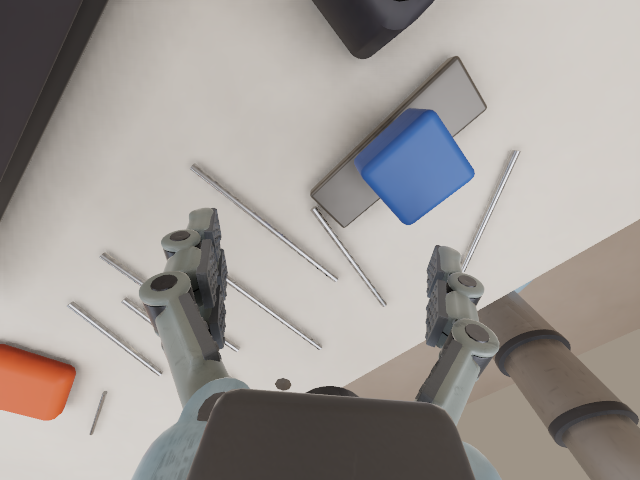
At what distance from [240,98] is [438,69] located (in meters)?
0.142

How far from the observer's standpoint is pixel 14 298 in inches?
10.95

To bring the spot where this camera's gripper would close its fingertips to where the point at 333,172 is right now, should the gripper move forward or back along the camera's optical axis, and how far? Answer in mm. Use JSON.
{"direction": "forward", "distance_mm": 58}

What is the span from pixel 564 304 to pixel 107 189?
71.96 inches

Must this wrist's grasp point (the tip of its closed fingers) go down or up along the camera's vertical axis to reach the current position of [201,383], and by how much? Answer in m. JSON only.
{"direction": "down", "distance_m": 0.029}

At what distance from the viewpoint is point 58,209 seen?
9.01 inches

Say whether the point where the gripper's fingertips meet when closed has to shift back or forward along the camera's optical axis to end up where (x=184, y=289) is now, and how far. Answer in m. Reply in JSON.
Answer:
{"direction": "back", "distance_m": 0.064}

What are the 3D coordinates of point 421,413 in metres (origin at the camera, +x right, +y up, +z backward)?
(0.013, -0.022, -0.032)

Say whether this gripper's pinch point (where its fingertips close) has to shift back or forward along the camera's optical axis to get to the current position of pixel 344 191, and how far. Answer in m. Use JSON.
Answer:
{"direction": "forward", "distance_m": 0.064}

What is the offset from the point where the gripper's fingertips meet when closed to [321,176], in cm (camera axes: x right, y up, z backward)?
(-0.2, 6.0, -7.2)

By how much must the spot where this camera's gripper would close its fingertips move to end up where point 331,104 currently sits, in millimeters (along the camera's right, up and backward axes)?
(5, 108, -45)

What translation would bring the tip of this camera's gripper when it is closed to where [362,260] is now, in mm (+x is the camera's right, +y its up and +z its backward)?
(40, -15, -114)

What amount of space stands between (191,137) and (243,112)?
47mm

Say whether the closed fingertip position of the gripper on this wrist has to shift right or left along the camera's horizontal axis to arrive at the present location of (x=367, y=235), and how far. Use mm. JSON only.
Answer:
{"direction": "right", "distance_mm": 42}

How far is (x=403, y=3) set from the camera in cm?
9.6

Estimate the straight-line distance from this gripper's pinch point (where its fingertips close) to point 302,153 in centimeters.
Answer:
10.1

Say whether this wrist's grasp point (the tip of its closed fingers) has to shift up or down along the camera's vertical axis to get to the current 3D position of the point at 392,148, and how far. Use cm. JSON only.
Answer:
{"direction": "up", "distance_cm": 5.6}

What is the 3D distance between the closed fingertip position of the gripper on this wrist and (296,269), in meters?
0.124

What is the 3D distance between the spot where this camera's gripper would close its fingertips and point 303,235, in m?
0.102

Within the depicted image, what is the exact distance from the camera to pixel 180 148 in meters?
0.205
